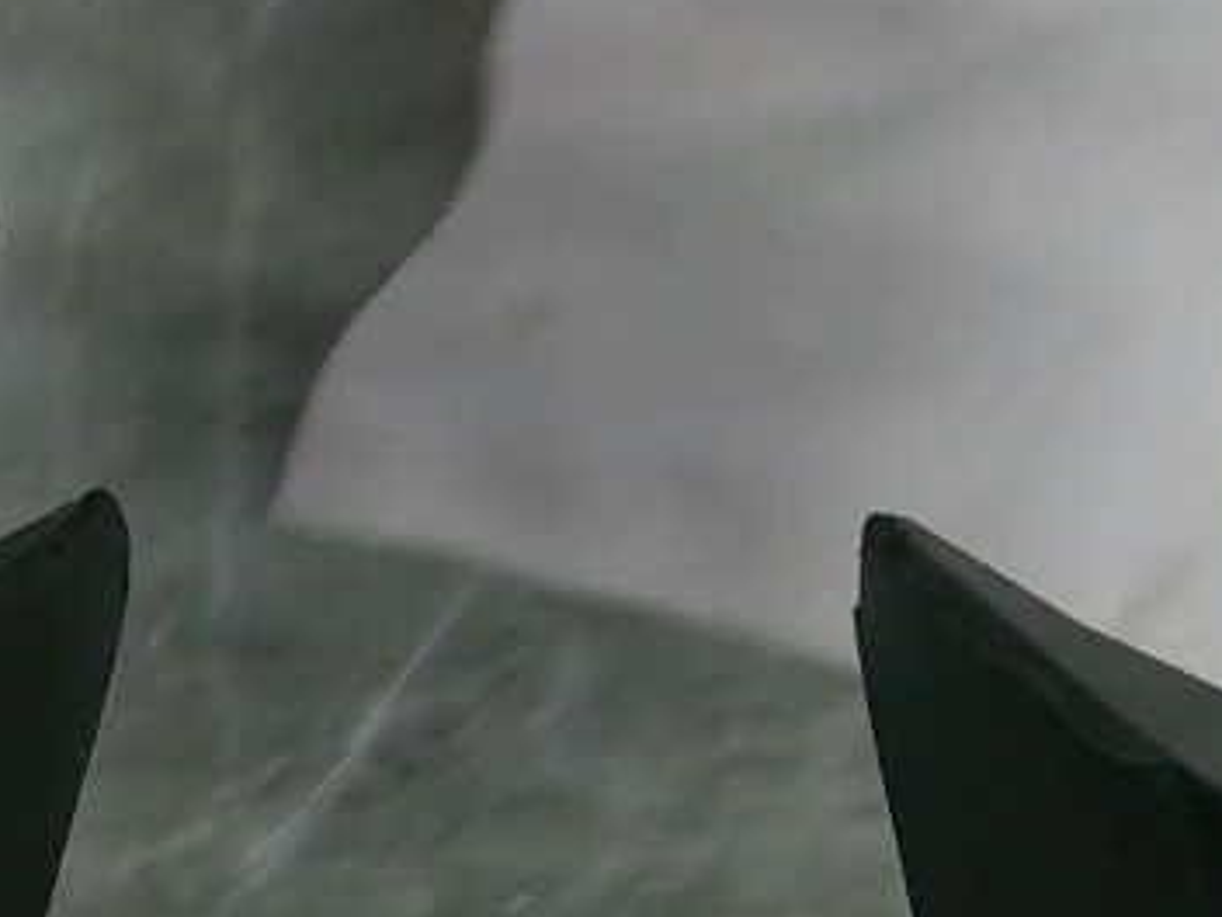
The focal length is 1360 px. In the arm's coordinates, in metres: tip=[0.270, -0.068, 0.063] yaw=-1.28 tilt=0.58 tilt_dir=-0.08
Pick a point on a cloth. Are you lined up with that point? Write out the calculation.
Cloth: pixel (1074, 57)
Where the gripper would land: (416, 373)
Offset right in the image ≈ 0.100 m
Offset up in the image ≈ 0.045 m
Image right, in the arm's axes = (cos(yaw), sin(yaw)) = (cos(-1.28), sin(-1.28)) = (0.287, -0.958)
Image up, in the arm's axes = (-sin(yaw), cos(yaw)) = (0.958, 0.287)
Move = offset right × image right + offset up × image up = 0.100 × (0.287, -0.958) + 0.045 × (0.958, 0.287) = (0.072, -0.083) m
Goal = tip + move = (0.270, -0.068) + (0.072, -0.083) = (0.342, -0.151) m
Length of the move = √(0.072² + (-0.083)²) = 0.110 m
Lined up (within 0.02 m)? 0.110 ≥ 0.02, so no
